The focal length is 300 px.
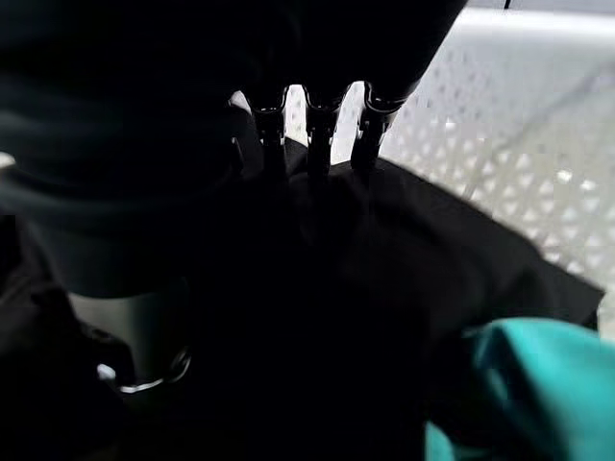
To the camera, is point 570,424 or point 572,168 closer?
point 570,424

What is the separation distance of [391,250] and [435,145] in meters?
0.144

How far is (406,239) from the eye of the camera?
145 millimetres

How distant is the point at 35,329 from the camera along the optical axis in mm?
140

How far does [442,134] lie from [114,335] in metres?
0.248

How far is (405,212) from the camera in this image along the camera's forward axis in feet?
0.498

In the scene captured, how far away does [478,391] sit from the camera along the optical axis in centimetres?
11.0

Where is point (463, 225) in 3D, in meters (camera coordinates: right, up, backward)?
(0.089, 0.010, -0.157)

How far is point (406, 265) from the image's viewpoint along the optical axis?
0.138 meters

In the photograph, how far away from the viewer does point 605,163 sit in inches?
6.62

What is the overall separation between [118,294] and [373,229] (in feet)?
0.360

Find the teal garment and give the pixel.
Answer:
(538,384)

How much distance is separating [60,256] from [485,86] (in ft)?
0.832

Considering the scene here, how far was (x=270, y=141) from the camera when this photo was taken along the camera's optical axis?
136 mm

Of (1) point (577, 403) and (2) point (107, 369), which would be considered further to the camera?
(2) point (107, 369)

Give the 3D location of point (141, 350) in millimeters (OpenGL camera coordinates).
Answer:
(-59, -41, -119)

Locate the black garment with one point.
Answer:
[404, 279]

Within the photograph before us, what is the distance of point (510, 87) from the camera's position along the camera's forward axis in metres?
0.192
